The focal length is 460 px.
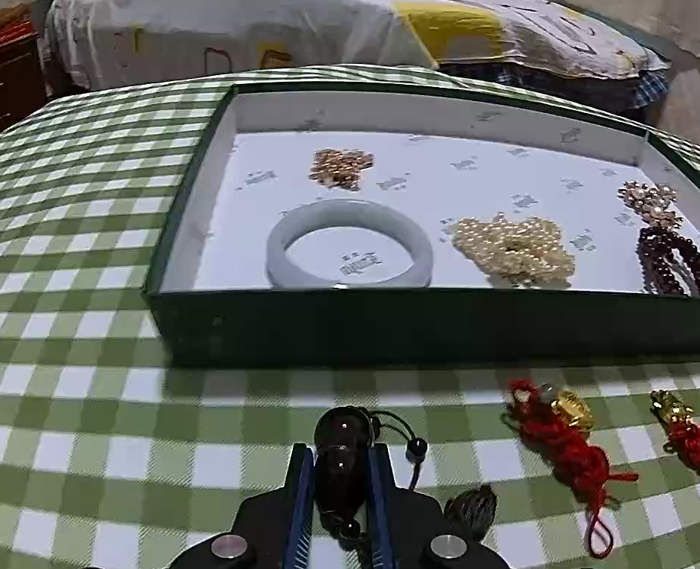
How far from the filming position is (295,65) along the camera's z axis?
2.067ft

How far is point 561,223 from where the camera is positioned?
9.41 inches

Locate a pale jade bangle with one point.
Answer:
[348,242]

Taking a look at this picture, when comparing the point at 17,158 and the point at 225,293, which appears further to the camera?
the point at 17,158

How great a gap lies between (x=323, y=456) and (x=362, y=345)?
1.66 inches

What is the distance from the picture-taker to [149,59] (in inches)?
37.87

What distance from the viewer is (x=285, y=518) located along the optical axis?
83mm

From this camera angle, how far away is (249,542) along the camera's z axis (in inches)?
2.88

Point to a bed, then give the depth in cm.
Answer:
[341, 15], 53.7 cm

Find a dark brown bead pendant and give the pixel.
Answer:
(339,434)

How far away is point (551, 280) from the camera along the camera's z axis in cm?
19.7

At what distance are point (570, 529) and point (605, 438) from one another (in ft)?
0.130

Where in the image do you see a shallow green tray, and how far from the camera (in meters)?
[475, 320], 0.143 meters

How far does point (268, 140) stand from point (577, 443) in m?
0.249

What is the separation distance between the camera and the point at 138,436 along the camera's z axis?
128 millimetres

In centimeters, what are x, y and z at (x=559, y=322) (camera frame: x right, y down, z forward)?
(7.2, 1.1, 14.6)

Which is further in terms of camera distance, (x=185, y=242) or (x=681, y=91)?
(x=681, y=91)

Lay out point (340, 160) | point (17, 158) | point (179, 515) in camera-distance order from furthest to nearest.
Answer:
point (17, 158)
point (340, 160)
point (179, 515)

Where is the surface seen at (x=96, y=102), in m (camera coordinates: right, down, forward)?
(-0.237, -0.182, 0.365)

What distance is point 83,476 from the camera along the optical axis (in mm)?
115

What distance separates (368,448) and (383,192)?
0.159 metres
